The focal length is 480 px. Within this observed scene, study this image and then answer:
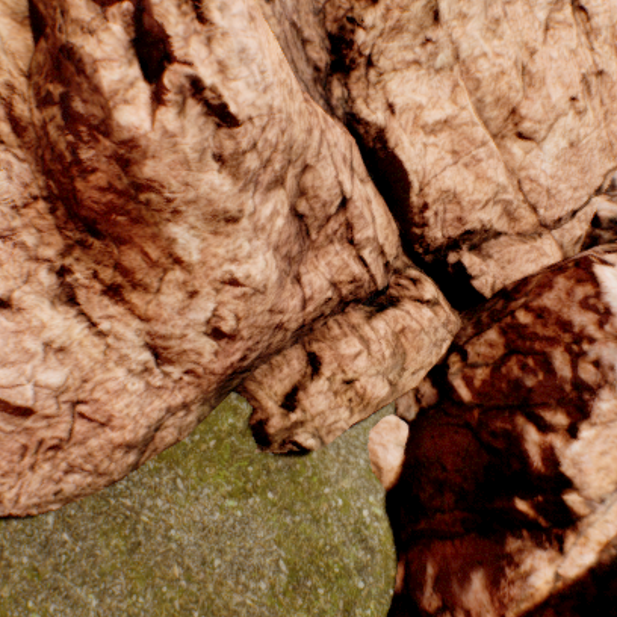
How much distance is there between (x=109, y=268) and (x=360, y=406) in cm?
334

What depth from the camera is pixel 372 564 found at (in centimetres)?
605

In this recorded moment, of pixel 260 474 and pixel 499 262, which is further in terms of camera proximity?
pixel 499 262

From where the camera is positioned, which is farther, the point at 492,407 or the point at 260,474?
the point at 260,474

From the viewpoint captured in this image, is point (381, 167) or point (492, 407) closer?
point (492, 407)

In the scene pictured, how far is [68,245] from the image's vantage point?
4992 millimetres

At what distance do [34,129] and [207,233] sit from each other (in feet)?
5.53

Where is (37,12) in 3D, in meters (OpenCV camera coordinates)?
(-2.31, -2.57, 4.61)

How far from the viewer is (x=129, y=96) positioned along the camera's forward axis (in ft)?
13.9

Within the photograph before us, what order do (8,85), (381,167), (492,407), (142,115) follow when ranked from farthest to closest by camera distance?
(381,167)
(492,407)
(8,85)
(142,115)

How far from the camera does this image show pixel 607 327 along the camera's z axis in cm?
516

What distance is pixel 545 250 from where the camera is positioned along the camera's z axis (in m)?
6.80

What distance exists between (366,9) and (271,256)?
2958mm

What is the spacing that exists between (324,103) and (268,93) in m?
1.53

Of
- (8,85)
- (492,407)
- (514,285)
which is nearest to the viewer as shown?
(8,85)

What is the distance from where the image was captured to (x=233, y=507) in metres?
6.16

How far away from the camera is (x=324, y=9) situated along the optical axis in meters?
5.52

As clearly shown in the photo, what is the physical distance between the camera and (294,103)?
4.71 meters

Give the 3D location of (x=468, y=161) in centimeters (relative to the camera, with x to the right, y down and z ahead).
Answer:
(213, -194, 615)

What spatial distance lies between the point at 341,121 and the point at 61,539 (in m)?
6.14

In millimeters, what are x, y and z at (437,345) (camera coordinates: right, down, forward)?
(1868, 529, 6671)

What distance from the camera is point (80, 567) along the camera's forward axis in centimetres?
628

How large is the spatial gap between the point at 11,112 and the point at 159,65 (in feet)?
5.15
